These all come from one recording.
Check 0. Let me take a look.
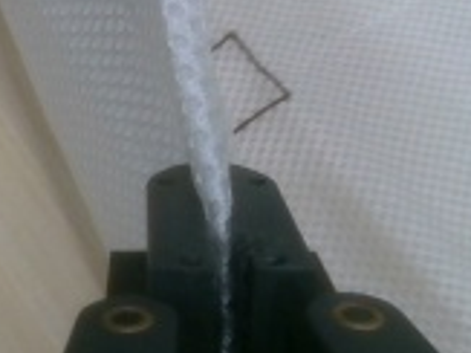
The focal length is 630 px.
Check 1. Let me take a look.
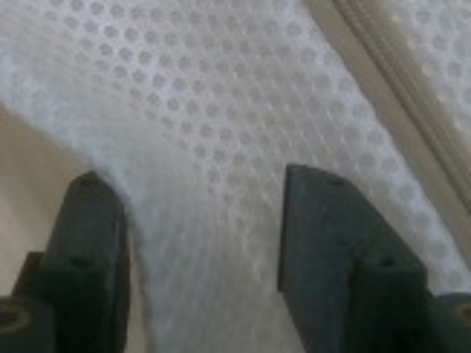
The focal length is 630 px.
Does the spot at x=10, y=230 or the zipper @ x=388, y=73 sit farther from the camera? the spot at x=10, y=230
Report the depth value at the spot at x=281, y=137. around 4.1 in
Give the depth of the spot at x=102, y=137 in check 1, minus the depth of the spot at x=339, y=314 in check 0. 0.9 in
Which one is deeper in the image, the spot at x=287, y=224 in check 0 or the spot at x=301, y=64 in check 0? the spot at x=301, y=64 in check 0
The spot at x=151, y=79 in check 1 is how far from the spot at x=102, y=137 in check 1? around 0.8 in
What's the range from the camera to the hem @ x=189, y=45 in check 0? around 4.0 in
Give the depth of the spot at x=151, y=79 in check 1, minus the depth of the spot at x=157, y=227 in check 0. 1.0 in
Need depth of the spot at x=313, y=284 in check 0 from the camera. around 3.1 in
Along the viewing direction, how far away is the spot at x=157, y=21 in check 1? around 4.3 in
